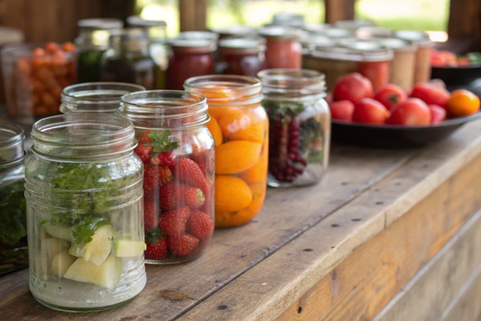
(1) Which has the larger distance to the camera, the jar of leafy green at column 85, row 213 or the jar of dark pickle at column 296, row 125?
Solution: jar of dark pickle
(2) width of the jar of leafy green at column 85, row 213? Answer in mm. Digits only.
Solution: 90
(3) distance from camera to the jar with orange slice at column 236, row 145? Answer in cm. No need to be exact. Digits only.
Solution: 88
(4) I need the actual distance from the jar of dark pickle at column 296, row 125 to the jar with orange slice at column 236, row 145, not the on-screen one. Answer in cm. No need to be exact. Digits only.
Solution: 14
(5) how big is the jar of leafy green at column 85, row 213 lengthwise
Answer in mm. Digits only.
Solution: 157
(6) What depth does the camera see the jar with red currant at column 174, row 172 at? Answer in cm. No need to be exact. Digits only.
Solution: 80
